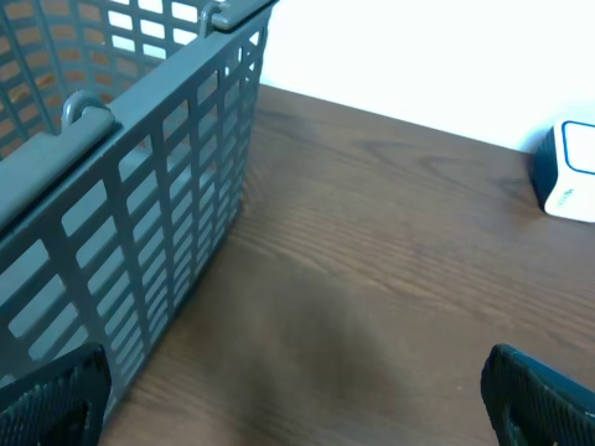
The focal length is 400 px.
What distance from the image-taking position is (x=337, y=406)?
1.139 ft

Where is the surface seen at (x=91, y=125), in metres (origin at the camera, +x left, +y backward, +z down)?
(0.068, -0.130, -0.032)

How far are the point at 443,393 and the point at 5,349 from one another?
0.345 metres

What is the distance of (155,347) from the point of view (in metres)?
0.363

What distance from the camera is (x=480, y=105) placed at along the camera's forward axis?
2.001ft

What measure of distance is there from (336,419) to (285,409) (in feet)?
0.144

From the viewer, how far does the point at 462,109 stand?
62.2 centimetres

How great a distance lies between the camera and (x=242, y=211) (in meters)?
0.485

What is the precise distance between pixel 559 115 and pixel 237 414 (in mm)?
593

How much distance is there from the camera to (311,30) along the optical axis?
60.5 cm

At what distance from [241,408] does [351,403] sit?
3.76 inches

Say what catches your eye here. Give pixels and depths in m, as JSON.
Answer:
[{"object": "scanner", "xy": [580, 170], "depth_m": 0.511}]

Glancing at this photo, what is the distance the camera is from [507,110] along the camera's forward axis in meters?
0.602

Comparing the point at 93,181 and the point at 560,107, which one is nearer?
the point at 93,181

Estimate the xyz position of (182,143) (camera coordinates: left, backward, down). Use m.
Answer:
(0.068, -0.238, -0.048)

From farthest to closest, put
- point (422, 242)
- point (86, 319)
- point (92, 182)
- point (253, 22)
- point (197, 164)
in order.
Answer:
point (422, 242), point (197, 164), point (253, 22), point (86, 319), point (92, 182)

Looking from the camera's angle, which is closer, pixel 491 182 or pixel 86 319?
pixel 86 319

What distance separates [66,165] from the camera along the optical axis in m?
0.120
